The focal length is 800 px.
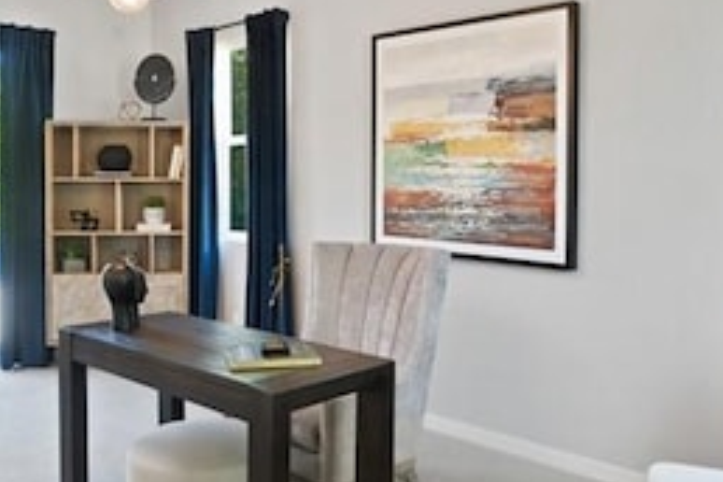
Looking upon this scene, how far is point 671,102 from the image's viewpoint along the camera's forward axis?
3351mm

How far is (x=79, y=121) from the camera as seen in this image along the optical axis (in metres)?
5.36

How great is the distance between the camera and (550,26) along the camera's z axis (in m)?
3.68

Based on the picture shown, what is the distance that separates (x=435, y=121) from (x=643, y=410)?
169 cm

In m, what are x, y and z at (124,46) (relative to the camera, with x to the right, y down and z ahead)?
(-1.85, -1.52, 6.01)

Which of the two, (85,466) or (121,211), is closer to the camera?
(85,466)

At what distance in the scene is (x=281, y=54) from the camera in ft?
16.1

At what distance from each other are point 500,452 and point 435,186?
1.35m

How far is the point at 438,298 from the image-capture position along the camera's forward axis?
3.30 meters

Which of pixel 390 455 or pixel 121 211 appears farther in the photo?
pixel 121 211

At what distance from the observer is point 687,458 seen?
3364mm

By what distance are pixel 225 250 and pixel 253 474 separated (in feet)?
11.2

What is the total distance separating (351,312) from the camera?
3.57 metres

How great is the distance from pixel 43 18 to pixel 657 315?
453 cm

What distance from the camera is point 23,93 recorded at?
17.6 feet

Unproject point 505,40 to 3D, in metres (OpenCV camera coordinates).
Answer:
(0.68, -0.97, 3.85)

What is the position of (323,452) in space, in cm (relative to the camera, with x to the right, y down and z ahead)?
(-15, 78, 302)

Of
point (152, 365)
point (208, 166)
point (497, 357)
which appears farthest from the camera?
point (208, 166)

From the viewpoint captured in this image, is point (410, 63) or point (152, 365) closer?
point (152, 365)

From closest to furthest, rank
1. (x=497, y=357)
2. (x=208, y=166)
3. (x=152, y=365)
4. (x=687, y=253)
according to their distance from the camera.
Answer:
1. (x=152, y=365)
2. (x=687, y=253)
3. (x=497, y=357)
4. (x=208, y=166)

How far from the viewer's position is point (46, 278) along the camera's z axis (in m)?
5.51

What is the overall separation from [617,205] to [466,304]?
37.1 inches

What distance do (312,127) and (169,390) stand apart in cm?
252
